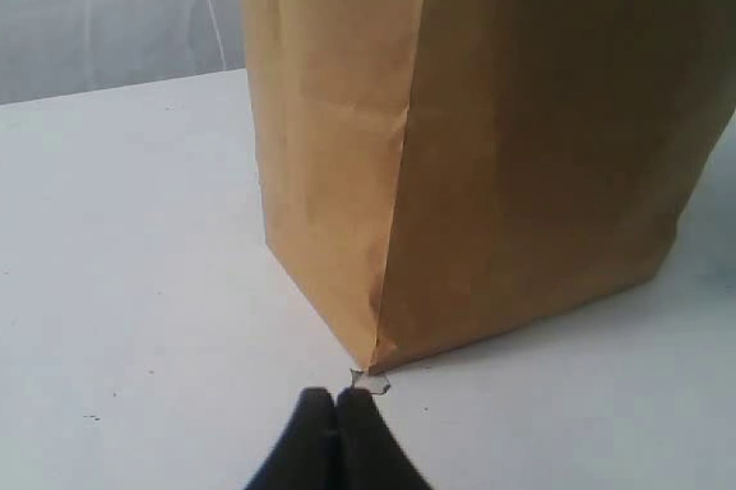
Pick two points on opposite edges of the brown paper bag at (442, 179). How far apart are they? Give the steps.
Physical size ≈ 22.8 cm
Edges: (262, 179), (695, 179)
Size in pixels = 695 − 262 = 433 px
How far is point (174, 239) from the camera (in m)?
0.432
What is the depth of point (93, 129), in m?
0.601
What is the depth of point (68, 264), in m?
0.415
